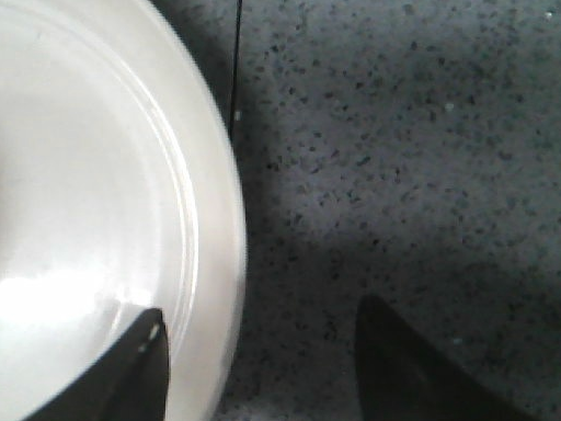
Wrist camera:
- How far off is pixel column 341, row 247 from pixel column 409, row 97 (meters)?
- Straight line: 0.051 meters.
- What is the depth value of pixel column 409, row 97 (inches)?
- 6.6 inches from the camera.
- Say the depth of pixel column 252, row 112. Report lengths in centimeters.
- 17.0 centimeters.
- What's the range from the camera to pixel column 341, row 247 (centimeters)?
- Approximately 16.8 centimeters.
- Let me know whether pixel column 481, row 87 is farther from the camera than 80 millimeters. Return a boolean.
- True
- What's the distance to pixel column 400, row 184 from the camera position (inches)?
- Somewhere near 6.6 inches.
